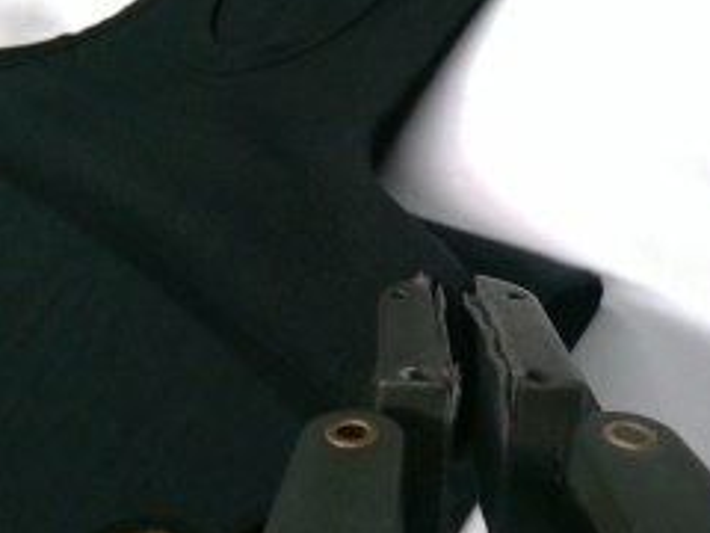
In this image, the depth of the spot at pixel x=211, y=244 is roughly 216 millimeters.
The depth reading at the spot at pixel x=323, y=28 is 253 millimeters.
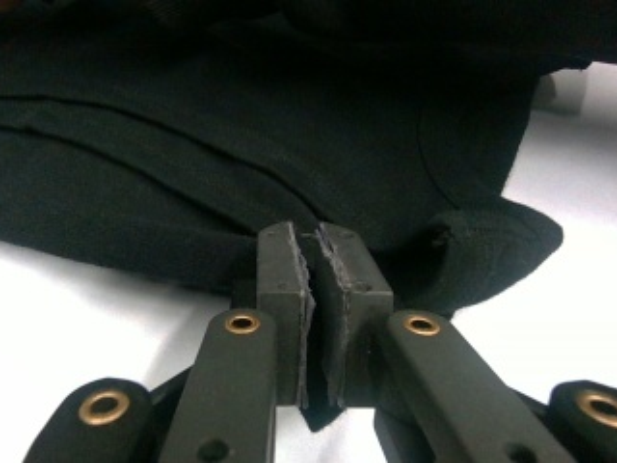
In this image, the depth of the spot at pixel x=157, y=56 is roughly 198 millimeters.
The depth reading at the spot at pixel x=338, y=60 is 209 millimeters.
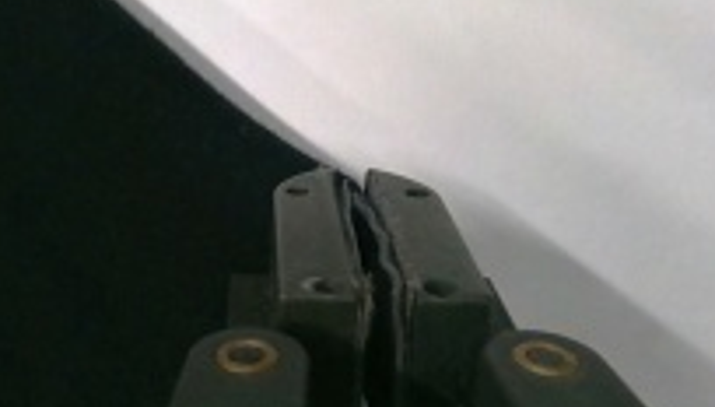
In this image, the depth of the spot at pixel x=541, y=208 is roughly 120 millimeters.
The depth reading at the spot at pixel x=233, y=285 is 89 millimeters.
